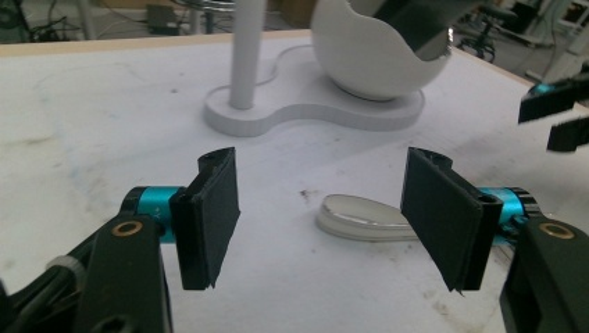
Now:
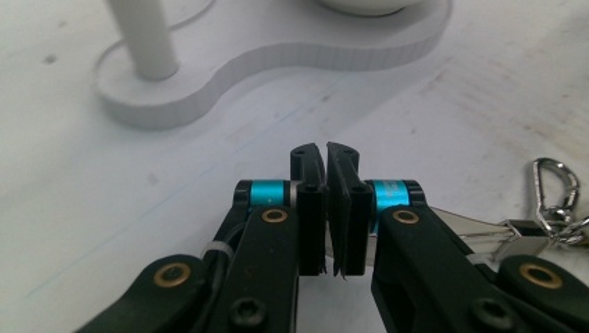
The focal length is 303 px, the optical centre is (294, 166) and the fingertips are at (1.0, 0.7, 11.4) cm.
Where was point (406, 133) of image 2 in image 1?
[385, 166]
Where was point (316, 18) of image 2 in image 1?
[336, 95]
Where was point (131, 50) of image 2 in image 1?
[231, 90]
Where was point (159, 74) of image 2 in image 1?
[243, 105]
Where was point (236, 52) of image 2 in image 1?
[288, 103]
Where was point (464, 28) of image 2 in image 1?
[433, 118]
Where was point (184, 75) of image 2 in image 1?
[256, 110]
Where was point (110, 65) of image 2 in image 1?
[215, 97]
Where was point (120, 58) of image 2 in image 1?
[221, 95]
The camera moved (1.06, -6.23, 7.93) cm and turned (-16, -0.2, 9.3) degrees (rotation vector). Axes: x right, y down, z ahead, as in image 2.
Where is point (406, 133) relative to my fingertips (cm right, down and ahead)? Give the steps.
Match in image 1: (385, 166)
Lens distortion: small
With the camera's turn undone = (385, 166) rotated by (16, 0.2, -9.3) degrees = (382, 64)
Parallax in y = 64 − 133 = -69 px
Pixels from centre = 64 − 166 = -102 px
Depth = (focal length × move down − pixels from centre × move ahead) ÷ parallax = (303 × (-6.23) − (-102) × 7.93) ÷ (-69) = (-1887.69 − (-808.86)) ÷ (-69) = -1078.83 ÷ (-69) = 15.6 cm
Right of the camera = (x − centre x) × depth ÷ focal length = (406 − 294) × 15.6 ÷ 303 = 5.8 cm
Down from the camera = (y − centre y) × depth ÷ focal length = (133 − 166) × 15.6 ÷ 303 = -1.7 cm
Offset = (right, down, depth) − fingertips = (5.8, -1.7, 15.6) − (1.0, 0.7, 11.4) = (4.8, -2.4, 4.2) cm
Would closing now pinch that exact spot? no
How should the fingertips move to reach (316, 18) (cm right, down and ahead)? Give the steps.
Match in image 1: (336, 95)
Lens distortion: small
With the camera's turn undone = (336, 95) rotated by (16, 0.2, -9.3) degrees = (321, -10)
Parallax in y = -10 − 18 = -28 px
Pixels from centre = -10 − 166 = -176 px
Depth = (focal length × move down − pixels from centre × move ahead) ÷ parallax = (303 × (-6.23) − (-176) × 7.93) ÷ (-28) = (-1887.69 − (-1395.68)) ÷ (-28) = -492.01 ÷ (-28) = 17.6 cm
Right of the camera = (x − centre x) × depth ÷ focal length = (316 − 294) × 17.6 ÷ 303 = 1.3 cm
Down from the camera = (y − centre y) × depth ÷ focal length = (18 − 166) × 17.6 ÷ 303 = -8.6 cm
Offset = (right, down, depth) − fingertips = (1.3, -8.6, 17.6) − (1.0, 0.7, 11.4) = (0.3, -9.3, 6.2) cm
Would closing now pinch that exact spot? no
